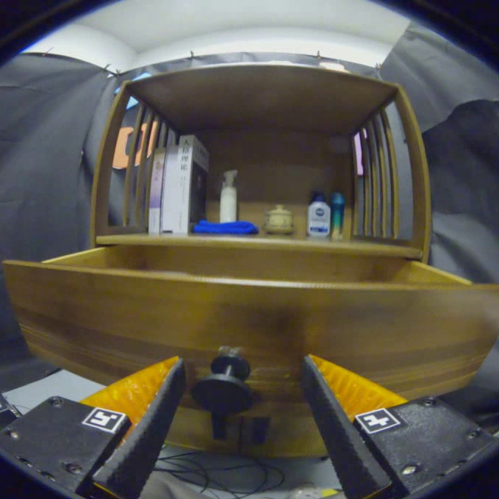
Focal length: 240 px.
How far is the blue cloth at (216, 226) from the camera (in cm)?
54.1
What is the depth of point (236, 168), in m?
0.619
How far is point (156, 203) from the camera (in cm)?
50.2
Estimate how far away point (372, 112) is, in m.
0.374
